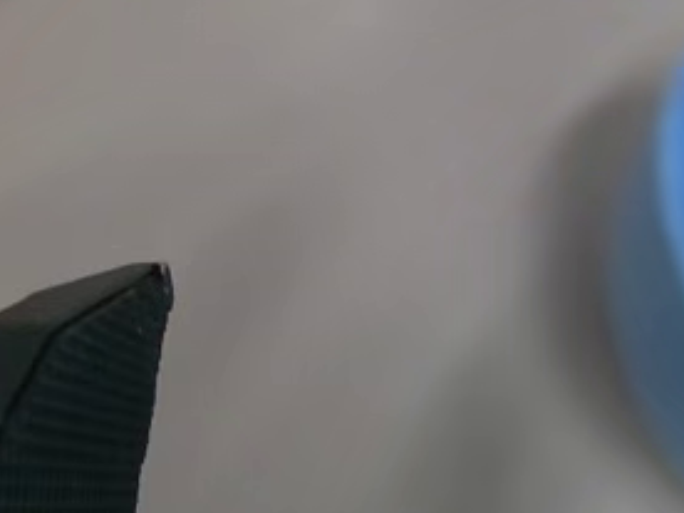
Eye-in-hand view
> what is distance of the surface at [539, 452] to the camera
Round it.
8 inches
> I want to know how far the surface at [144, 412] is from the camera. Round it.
4 inches
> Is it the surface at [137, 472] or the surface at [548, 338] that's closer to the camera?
the surface at [137, 472]
